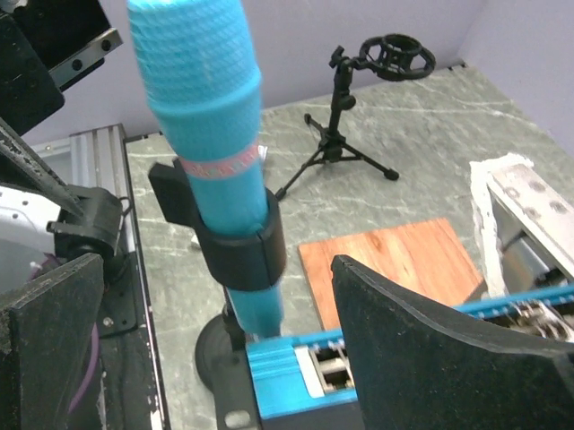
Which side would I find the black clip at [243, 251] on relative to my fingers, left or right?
right
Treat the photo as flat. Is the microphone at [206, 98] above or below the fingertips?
above
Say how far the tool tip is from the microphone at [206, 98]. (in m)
0.060
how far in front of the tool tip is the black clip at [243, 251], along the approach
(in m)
0.024
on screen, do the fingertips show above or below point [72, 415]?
above
